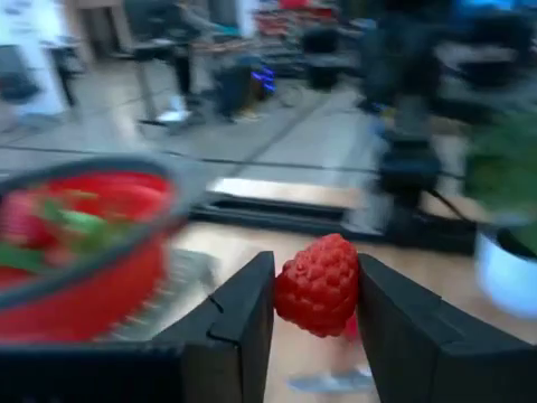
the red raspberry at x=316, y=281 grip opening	2.1 cm
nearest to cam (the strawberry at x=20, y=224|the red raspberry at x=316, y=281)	the red raspberry
